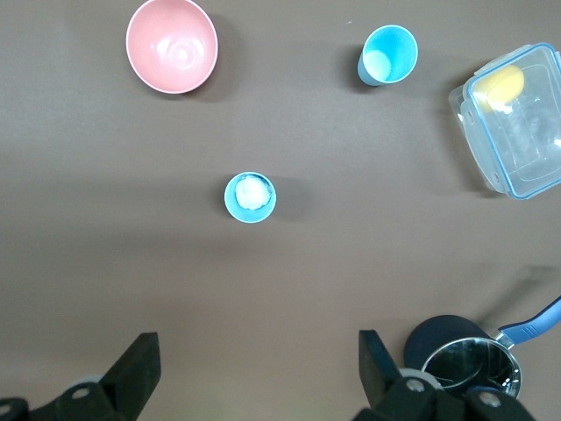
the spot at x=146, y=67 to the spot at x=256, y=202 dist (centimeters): 27.1
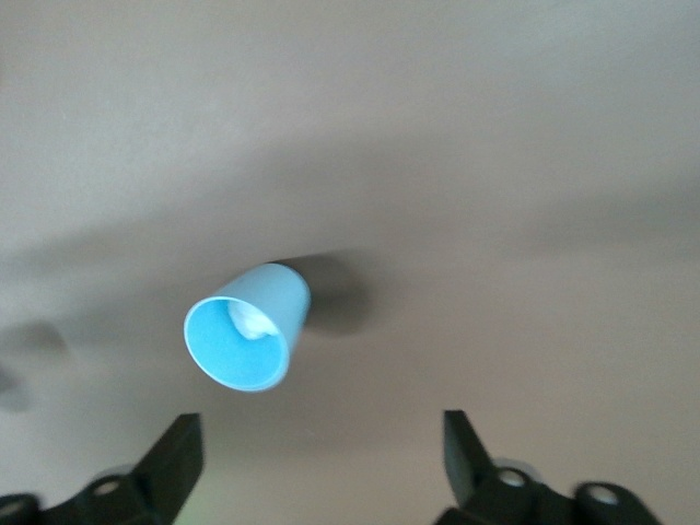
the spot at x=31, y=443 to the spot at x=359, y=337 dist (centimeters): 46.6
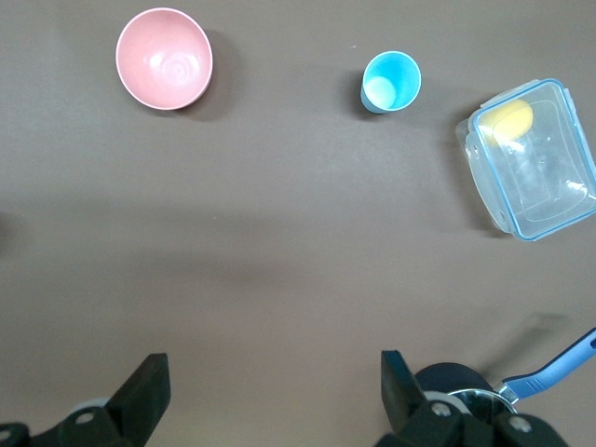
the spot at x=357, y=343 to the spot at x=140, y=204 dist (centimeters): 42.2
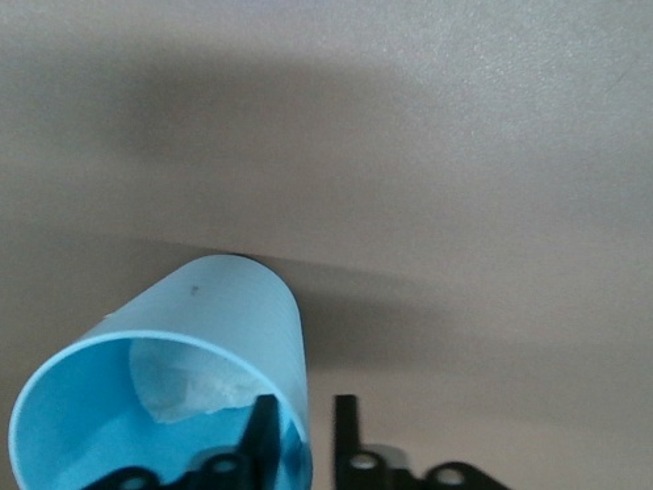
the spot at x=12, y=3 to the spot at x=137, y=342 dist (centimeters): 12.3
